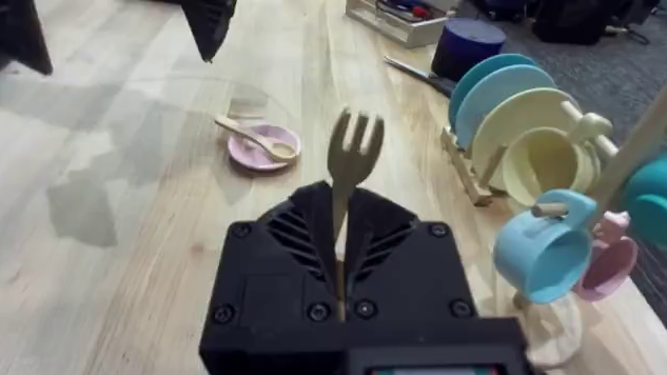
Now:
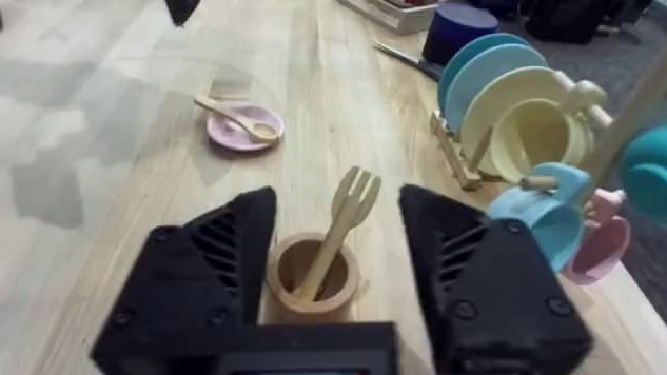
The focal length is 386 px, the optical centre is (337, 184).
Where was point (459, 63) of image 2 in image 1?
[470, 82]
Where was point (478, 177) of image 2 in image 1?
[489, 193]
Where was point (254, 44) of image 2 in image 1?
[268, 61]
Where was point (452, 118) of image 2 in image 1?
[463, 135]
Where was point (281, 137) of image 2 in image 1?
[299, 156]
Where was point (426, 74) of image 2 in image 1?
[435, 88]
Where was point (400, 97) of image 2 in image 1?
[411, 112]
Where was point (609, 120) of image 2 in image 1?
[615, 151]
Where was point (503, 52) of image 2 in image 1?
[512, 72]
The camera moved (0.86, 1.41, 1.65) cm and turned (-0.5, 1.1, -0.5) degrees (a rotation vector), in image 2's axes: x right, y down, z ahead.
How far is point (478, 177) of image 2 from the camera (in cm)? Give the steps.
In image 1: (489, 193)
Lens distortion: small
Without the rotation = (489, 193) rotated by (0.5, -1.1, 0.5) degrees = (480, 191)
Parallax in y = 191 - 177 = 14 px
Pixels from centre = 191 - 184 = 7 px
Depth = (focal length · move down - pixels from centre · move ahead) / parallax = (386 · 1.41 - 7 · 1.65) / 14 = (544.26 - 11.55) / 14 = 532.71 / 14 = 38.1 cm
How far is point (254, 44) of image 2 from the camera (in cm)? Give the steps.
In image 1: (268, 61)
Lens distortion: small
Without the rotation = (268, 61) rotated by (0.5, -1.1, 0.5) degrees = (261, 56)
Parallax in y = 56 - 44 = 12 px
Pixels from centre = 56 - 184 = -128 px
Depth = (focal length · move down - pixels from centre · move ahead) / parallax = (386 · 1.41 - (-128) · 1.65) / 12 = (544.26 - (-211.2)) / 12 = 755.46 / 12 = 63.0 cm
